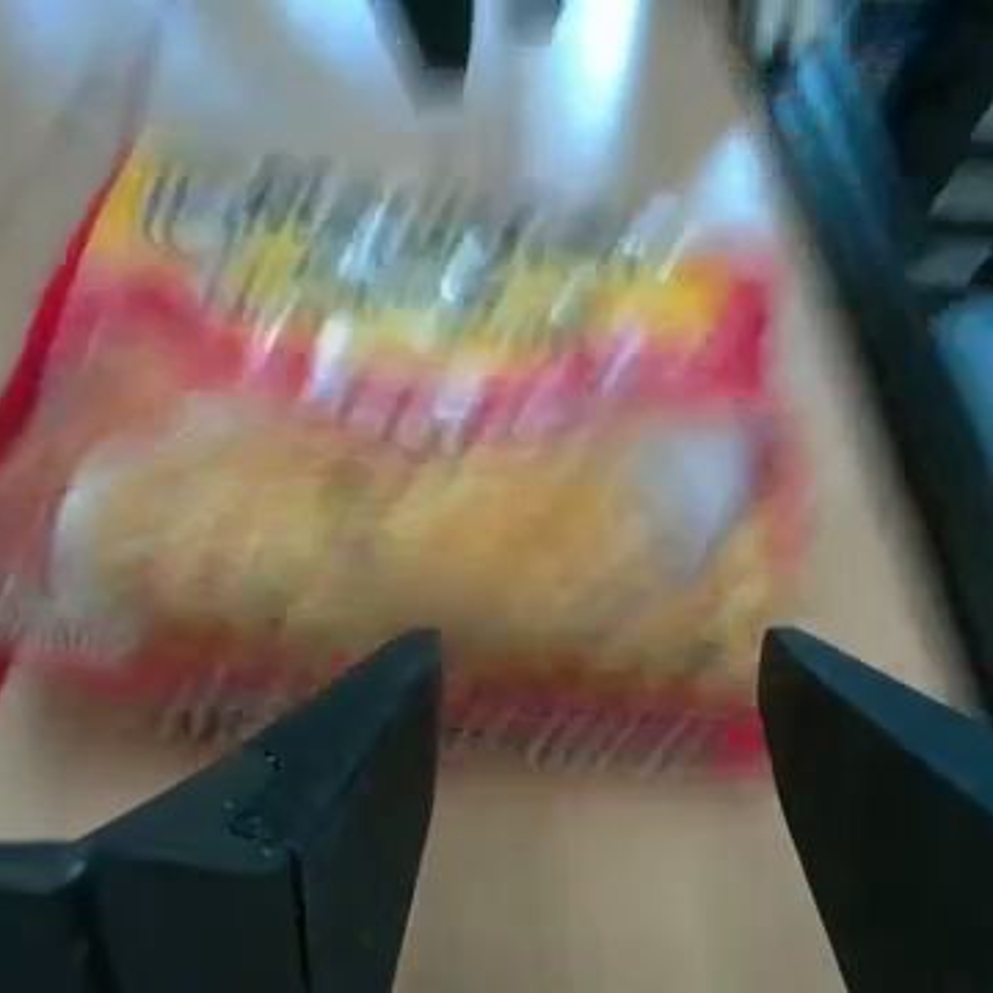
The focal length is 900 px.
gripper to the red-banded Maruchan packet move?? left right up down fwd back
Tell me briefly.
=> Move the gripper 3.0 cm left, 2.1 cm up and 4.1 cm forward.
